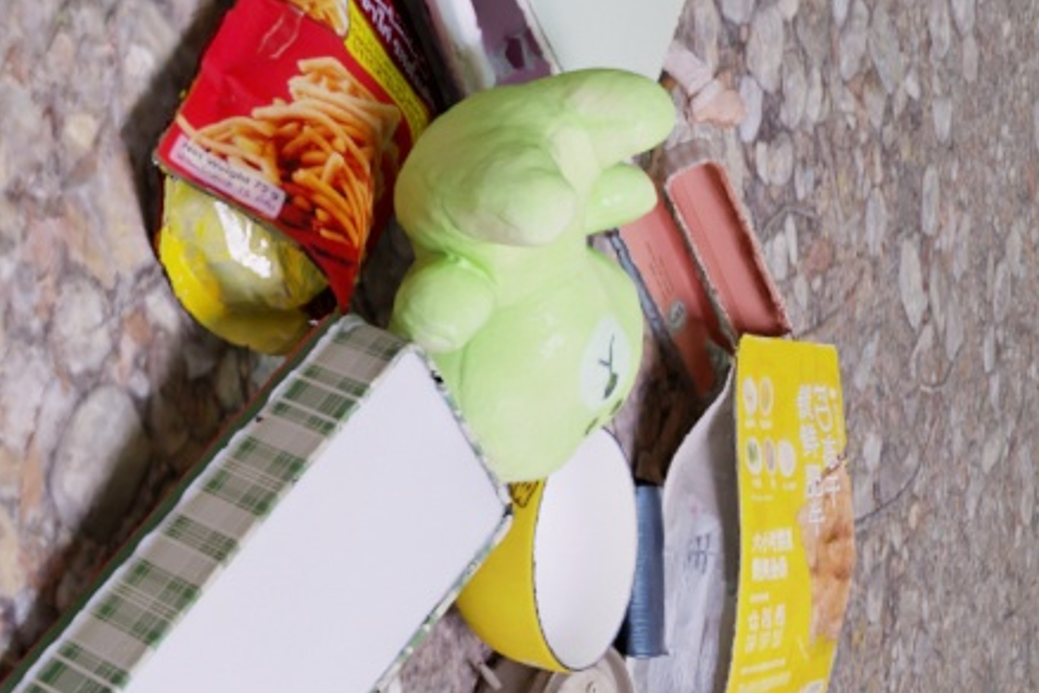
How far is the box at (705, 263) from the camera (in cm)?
121.6
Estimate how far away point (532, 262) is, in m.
0.84
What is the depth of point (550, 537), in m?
0.99
